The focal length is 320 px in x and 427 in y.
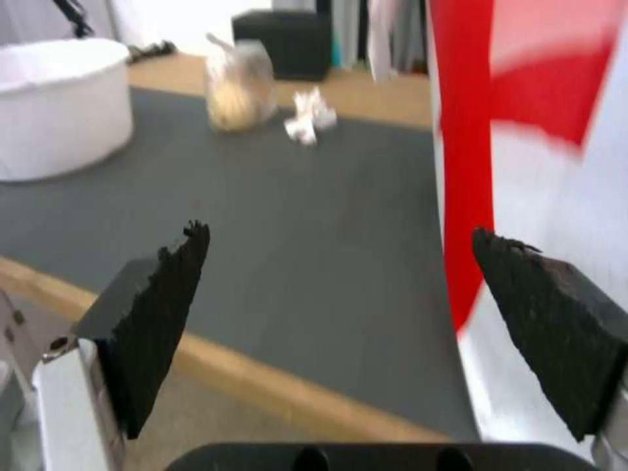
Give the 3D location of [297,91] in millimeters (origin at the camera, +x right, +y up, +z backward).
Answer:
(-31, 209, -621)

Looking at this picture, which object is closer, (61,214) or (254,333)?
(254,333)

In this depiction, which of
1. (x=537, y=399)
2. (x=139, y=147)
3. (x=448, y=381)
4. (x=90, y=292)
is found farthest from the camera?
(x=139, y=147)

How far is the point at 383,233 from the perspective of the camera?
0.326 meters

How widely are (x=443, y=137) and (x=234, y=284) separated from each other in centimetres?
18.9

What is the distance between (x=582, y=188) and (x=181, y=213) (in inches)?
13.37

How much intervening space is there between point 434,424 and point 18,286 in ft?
1.173

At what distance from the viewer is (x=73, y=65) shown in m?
0.496

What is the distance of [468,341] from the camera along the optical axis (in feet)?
0.617

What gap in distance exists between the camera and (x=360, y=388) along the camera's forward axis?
0.215 metres

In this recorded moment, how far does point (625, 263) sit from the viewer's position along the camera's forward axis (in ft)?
0.406

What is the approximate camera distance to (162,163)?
1.395 feet

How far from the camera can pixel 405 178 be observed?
15.81 inches

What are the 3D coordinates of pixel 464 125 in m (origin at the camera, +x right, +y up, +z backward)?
(0.079, 0.042, -0.164)

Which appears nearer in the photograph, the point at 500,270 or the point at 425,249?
the point at 500,270

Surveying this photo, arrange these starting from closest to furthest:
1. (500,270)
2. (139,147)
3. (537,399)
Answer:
(500,270), (537,399), (139,147)

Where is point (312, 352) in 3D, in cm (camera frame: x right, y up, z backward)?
(-0.1, -6.6, -23.3)

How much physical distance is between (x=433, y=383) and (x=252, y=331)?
135mm

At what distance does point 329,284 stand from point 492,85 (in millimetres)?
174

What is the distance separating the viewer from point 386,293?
27.3 centimetres

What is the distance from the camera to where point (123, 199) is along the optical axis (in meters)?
0.368

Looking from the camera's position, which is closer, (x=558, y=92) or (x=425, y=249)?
(x=558, y=92)

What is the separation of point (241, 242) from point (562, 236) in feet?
0.846
